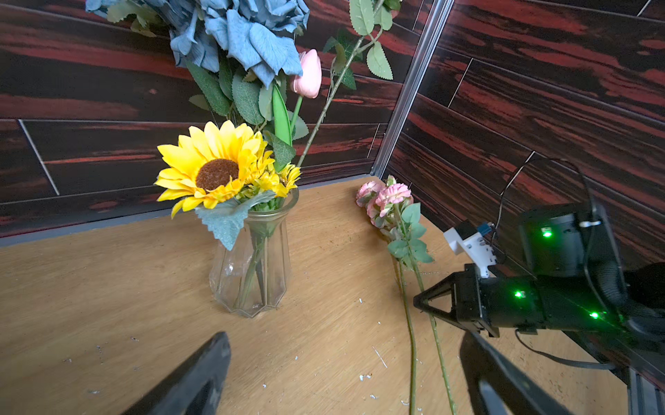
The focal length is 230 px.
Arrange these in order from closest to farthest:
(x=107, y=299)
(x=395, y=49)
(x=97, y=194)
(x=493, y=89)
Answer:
(x=107, y=299) < (x=97, y=194) < (x=493, y=89) < (x=395, y=49)

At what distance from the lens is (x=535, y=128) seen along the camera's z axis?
0.493 metres

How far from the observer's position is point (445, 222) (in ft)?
2.241

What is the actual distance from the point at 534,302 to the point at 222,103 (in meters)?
0.379

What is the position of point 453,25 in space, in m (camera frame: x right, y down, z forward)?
(0.278, -0.426, 0.571)

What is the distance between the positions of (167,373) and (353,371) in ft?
0.732

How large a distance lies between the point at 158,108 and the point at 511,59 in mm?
682

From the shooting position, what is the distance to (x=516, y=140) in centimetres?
52.2

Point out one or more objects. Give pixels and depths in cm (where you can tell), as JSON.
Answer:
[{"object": "clear ribbed vase", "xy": [251, 265]}, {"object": "small pink bud", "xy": [308, 73], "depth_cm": 24.7}]

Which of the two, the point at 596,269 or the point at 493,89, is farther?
the point at 493,89

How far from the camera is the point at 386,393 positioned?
0.308m

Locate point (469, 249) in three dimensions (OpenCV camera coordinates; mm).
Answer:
(185, 52, 333)

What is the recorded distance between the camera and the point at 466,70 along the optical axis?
0.569 meters

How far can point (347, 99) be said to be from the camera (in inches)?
22.54

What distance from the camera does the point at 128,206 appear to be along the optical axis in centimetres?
40.6

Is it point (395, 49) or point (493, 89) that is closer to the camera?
point (493, 89)

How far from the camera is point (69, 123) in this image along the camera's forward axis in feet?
1.007

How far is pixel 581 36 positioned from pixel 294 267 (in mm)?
649
